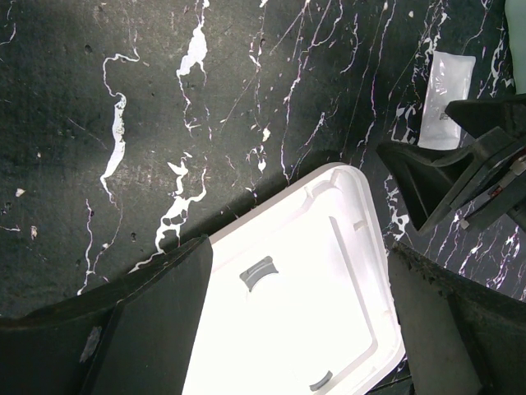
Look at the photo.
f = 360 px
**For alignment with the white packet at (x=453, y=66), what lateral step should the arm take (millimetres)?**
right 134

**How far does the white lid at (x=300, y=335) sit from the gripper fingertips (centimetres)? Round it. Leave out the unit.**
22

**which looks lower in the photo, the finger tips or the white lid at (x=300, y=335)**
the white lid at (x=300, y=335)

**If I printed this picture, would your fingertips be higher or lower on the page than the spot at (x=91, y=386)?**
higher

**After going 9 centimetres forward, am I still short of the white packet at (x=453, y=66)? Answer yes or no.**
yes

